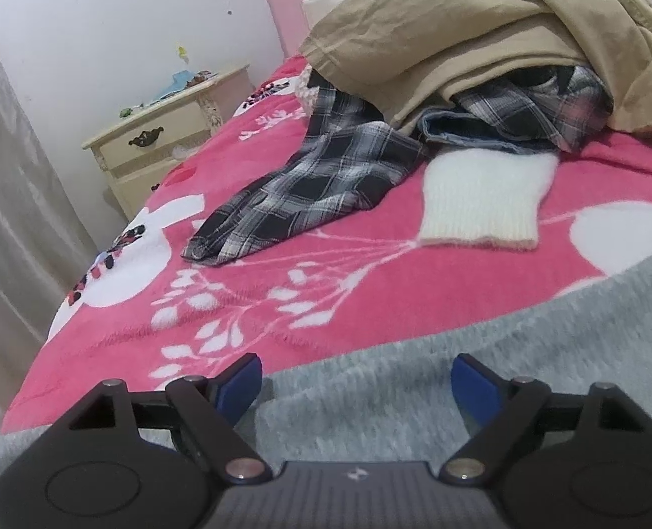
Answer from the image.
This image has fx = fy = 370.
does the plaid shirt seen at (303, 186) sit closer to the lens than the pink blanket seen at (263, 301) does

nope

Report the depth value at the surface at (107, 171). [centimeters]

117.4 centimeters

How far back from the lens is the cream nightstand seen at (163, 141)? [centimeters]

109.1 centimeters

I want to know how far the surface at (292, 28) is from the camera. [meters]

1.111 meters

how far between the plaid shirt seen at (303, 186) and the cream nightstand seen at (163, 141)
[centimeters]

98.1 centimeters

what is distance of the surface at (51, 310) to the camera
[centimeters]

92.8 centimeters

